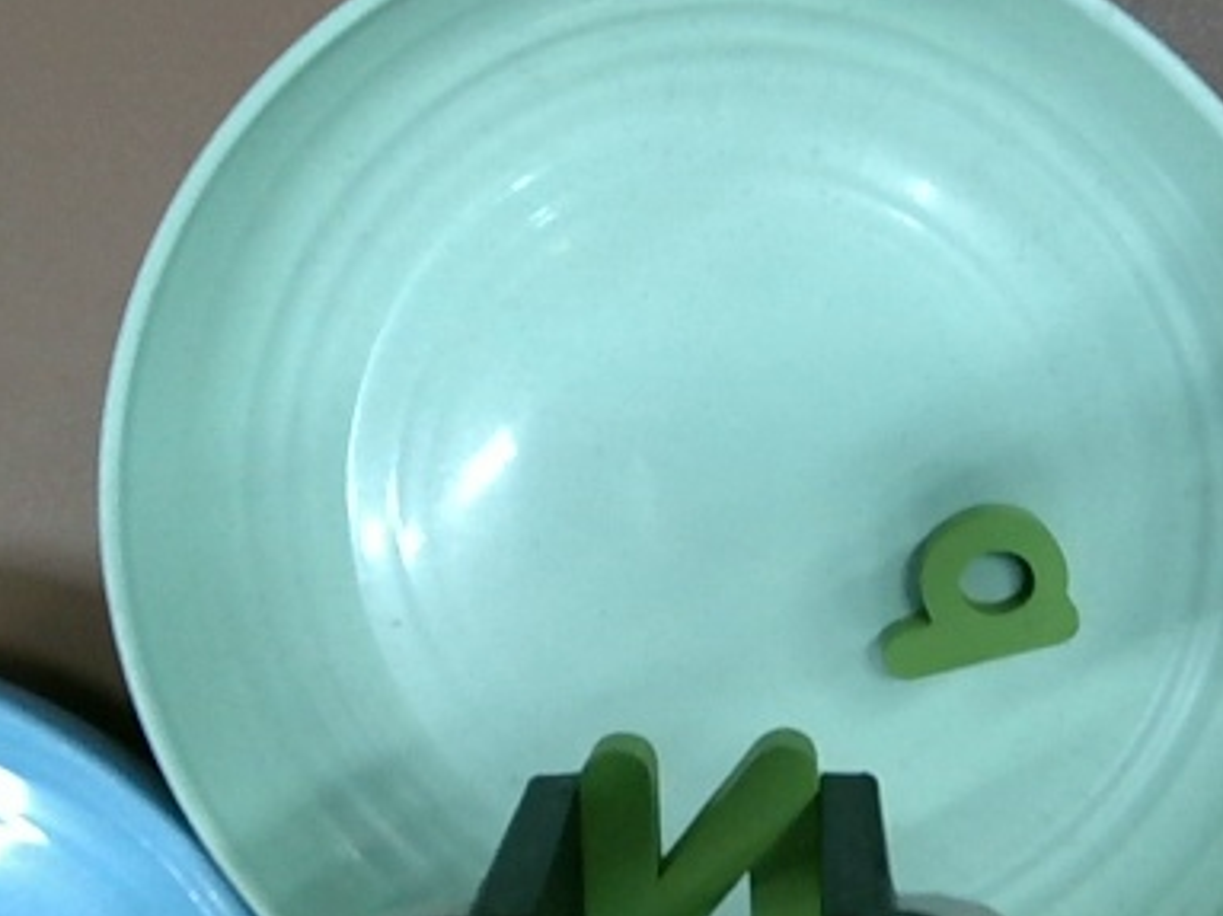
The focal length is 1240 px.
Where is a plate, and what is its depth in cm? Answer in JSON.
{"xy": [694, 237], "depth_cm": 20.4}
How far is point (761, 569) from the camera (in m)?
0.210
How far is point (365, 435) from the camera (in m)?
0.213
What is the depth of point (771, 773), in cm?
14.9
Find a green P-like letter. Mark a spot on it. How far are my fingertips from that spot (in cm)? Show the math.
Where the fingertips would meet: at (701, 834), depth ≈ 16.4 cm
Green P-like letter: at (956, 633), depth ≈ 20.1 cm
Ahead = object depth - fingertip depth = 20.1 - 16.4 = 3.7 cm
Right of the fingertips ≈ 3.9 cm
Down from the fingertips ≈ -1.9 cm
Straight-line distance = √(ahead² + right² + down²) = √(3.7² + 3.9² + (-1.9)²) = 5.7 cm
